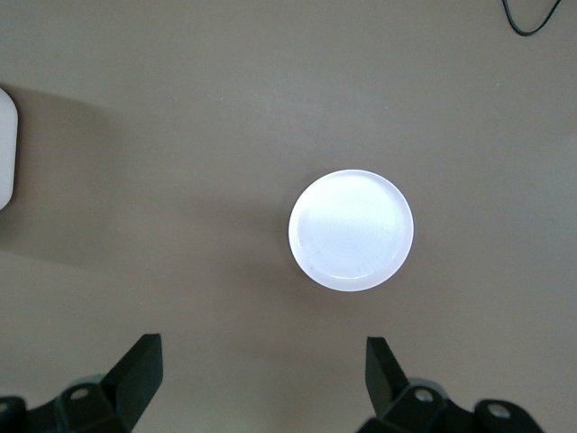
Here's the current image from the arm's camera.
1. Sideways move to line up with the pink plate located at (352, 230), please.
107 mm to the right, more or less.
2. Along the tool's pointing axis, how far past the tip is the pink plate located at (352, 230)?
Roughly 365 mm.
